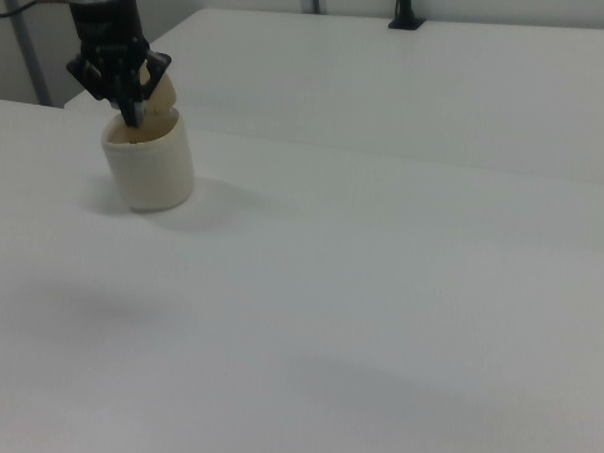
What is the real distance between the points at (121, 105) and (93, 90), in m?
0.04
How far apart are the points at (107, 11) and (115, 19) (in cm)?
1.3
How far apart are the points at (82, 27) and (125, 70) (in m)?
0.07
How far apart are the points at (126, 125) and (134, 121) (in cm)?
1.3
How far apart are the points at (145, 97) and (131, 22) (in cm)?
10.1
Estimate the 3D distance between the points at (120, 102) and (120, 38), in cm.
10.6
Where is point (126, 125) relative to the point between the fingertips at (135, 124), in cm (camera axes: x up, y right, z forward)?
-0.2, -0.9, -1.0
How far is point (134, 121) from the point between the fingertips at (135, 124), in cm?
1.6
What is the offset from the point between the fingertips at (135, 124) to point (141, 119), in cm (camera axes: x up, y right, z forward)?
0.5, 1.1, -1.5
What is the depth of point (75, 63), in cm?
94.0
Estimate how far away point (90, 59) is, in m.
0.93
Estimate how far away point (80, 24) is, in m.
0.88
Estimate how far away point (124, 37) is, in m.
0.89
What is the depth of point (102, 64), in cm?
92.1
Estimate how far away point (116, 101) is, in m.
0.96
